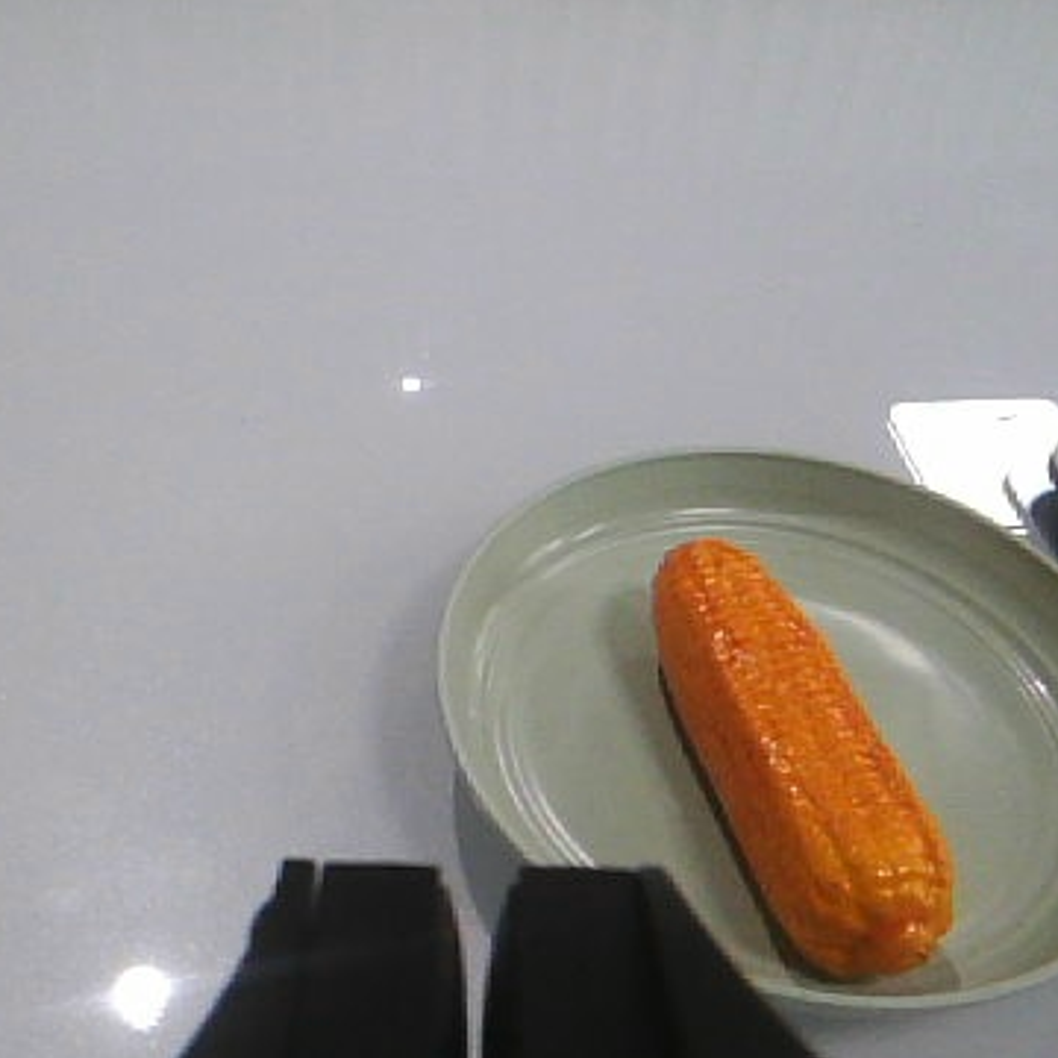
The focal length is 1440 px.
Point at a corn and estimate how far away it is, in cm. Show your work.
Pixel: (844, 850)
Edge pixels: (718, 803), (869, 712)
Size in pixels = sqrt((869 - 718)^2 + (803 - 712)^2) = 176 px
True size: about 4.4 cm
Depth = focal length * true size / size in pixels = 1440 * 4.4 / 176 = 36.0 cm
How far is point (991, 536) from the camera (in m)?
0.44
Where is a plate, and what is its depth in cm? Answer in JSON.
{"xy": [1015, 697], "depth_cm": 41.9}
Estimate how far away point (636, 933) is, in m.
0.10
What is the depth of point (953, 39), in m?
0.77
